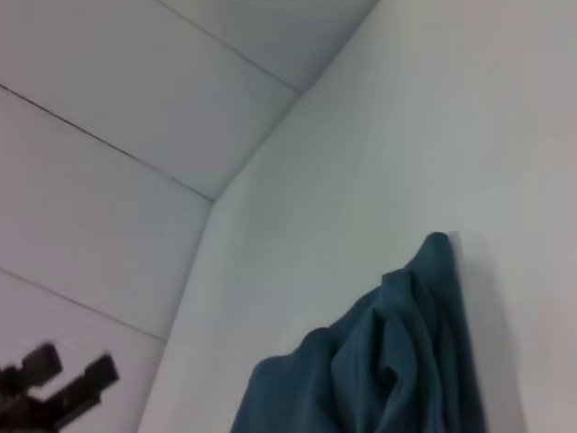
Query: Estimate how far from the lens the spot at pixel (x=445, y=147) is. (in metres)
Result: 0.518
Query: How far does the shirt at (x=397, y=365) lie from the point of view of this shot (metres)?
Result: 0.340
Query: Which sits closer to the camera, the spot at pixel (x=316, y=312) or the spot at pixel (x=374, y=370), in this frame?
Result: spot at pixel (x=374, y=370)
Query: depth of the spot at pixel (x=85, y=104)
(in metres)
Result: 1.168
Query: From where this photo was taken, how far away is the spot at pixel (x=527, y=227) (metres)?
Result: 0.370
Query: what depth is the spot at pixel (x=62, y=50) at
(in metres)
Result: 1.082
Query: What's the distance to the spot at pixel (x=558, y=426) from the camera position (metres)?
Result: 0.279
